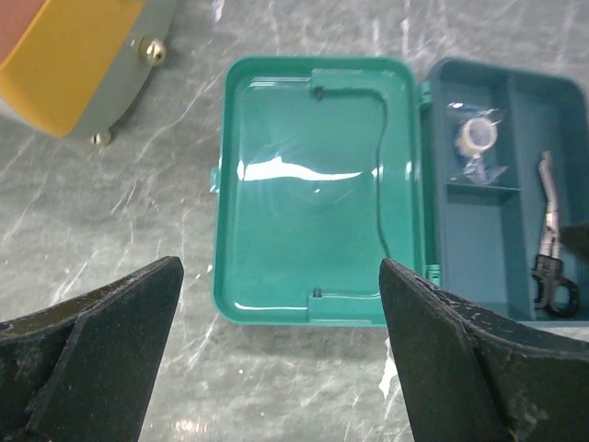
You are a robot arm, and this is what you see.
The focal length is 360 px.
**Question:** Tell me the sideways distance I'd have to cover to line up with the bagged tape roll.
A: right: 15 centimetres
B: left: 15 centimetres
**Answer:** A: right: 15 centimetres

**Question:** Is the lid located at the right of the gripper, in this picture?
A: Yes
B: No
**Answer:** A: Yes

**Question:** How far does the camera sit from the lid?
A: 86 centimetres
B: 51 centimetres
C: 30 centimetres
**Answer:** C: 30 centimetres

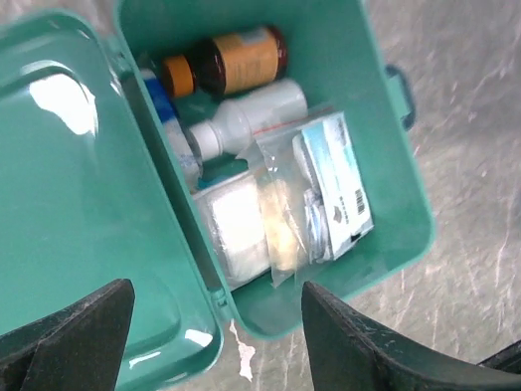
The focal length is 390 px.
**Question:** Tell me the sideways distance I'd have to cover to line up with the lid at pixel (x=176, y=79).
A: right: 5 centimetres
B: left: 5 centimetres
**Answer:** B: left: 5 centimetres

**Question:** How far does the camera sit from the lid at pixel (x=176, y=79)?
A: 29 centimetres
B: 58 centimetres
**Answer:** A: 29 centimetres

